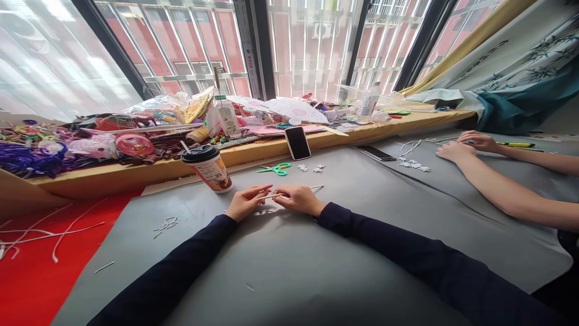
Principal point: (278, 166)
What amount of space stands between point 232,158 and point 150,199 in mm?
306

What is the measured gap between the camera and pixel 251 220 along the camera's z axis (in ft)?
1.101

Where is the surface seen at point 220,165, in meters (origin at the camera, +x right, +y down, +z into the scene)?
(-0.153, -0.003, 0.379)

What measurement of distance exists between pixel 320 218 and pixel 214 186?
0.985ft

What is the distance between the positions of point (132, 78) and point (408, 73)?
1.972 metres

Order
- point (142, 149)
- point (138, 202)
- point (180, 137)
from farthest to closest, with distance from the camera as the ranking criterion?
point (180, 137) > point (142, 149) > point (138, 202)

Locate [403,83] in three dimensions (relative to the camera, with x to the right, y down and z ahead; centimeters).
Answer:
(111.3, -98.1, 127.3)

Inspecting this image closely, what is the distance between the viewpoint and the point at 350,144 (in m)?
0.682

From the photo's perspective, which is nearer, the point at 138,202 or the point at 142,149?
the point at 138,202

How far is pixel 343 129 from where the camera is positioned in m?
0.649

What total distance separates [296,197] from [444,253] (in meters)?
0.238

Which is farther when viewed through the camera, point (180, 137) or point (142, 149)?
point (180, 137)

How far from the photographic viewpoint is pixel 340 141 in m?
0.625

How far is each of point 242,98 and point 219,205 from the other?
29.18 inches

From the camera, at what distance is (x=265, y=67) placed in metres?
0.867

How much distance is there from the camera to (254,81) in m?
0.929

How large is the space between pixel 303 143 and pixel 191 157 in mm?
387

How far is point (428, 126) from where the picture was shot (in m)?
0.795

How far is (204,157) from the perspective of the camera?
1.141 ft

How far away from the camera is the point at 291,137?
0.548 meters

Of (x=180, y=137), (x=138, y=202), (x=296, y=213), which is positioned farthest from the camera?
(x=180, y=137)

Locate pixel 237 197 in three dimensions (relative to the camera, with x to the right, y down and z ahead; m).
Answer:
(-0.092, 0.092, 0.317)
